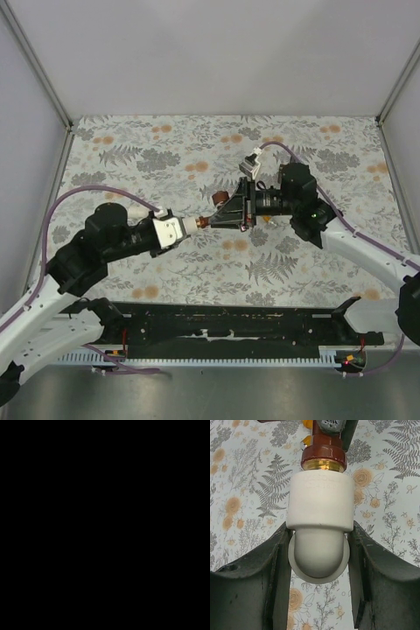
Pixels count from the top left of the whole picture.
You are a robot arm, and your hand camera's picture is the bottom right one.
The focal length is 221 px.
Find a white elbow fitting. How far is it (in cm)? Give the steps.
Pixel: (320, 503)
Edges: (318, 583), (320, 470)
Apparent size = √((320 - 318)² + (583 - 470)²) = 113 px
Actual size ≈ 5.9 cm
Distance = focal length · actual size / apparent size = 221 · 5.9 / 113 = 11.5 cm
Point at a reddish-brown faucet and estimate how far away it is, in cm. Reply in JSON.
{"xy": [322, 452], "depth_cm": 12.4}
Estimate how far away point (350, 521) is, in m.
0.119
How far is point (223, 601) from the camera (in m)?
0.047
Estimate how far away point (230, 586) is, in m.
0.044
